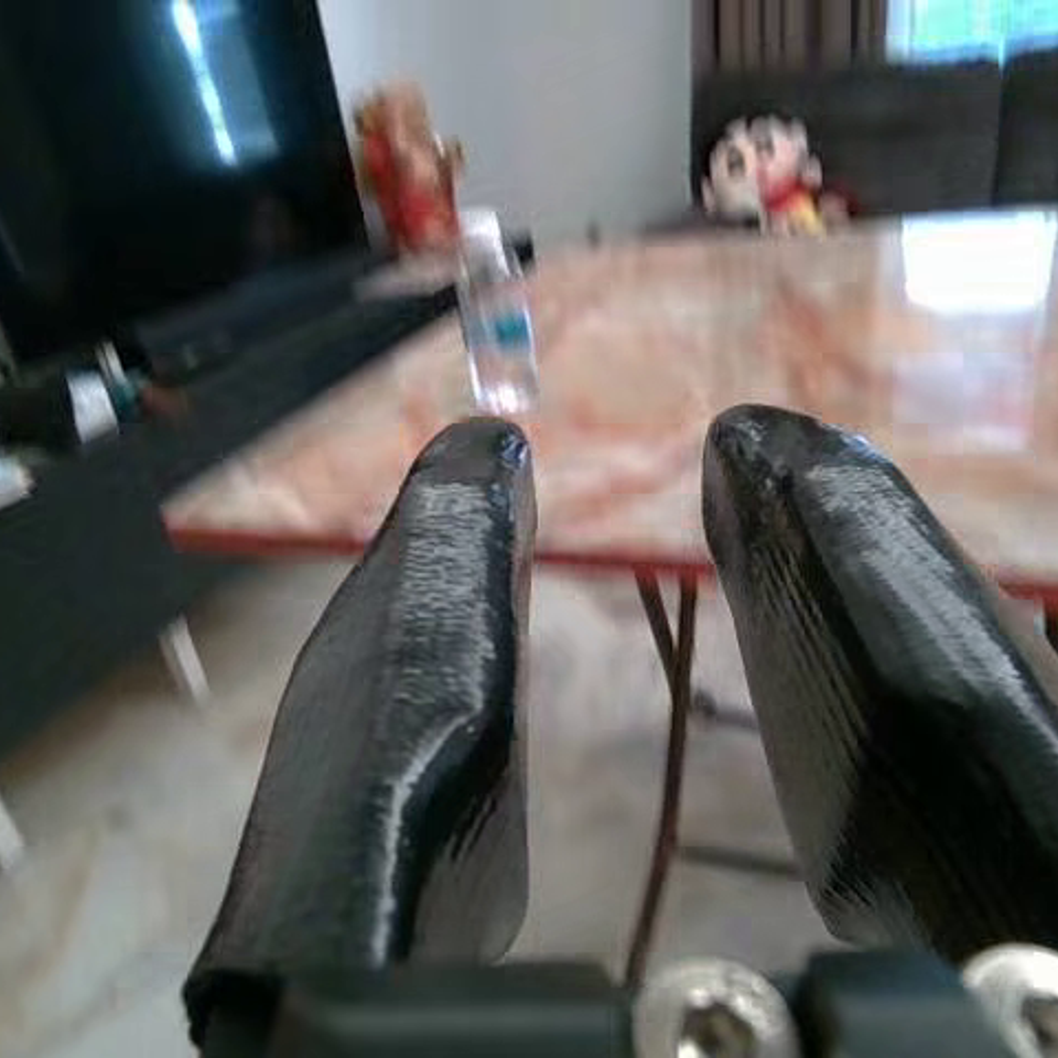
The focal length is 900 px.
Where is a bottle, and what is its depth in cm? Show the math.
Position in the image: (492, 331)
Endpoints: (462, 316), (528, 307)
Apparent size = √((528 − 462)² + (316 − 307)²) = 67 px
Physical size ≈ 5.0 cm
Distance from the camera = focal length × physical size ÷ apparent size = 900 × 5.0 ÷ 67 = 67.2 cm
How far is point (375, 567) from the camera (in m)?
0.068
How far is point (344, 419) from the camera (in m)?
0.681
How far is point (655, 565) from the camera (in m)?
0.439
